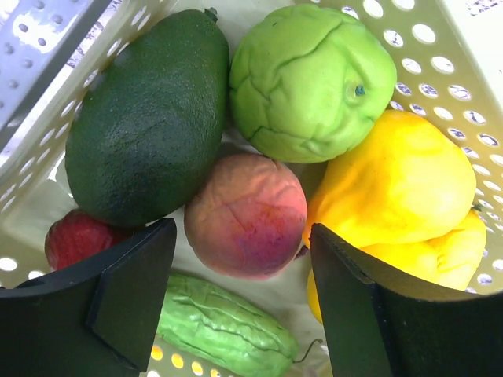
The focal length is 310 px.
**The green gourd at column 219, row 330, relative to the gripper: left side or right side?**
left

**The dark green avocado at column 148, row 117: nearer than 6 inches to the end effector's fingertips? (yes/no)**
yes

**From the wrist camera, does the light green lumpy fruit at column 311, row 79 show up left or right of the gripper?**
right

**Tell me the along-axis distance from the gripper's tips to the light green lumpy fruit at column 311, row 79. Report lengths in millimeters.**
17 millimeters

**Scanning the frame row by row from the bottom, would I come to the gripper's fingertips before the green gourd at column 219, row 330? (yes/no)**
no

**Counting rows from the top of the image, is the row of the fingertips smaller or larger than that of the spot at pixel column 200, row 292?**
smaller

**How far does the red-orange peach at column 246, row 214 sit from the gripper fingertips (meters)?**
0.022 meters

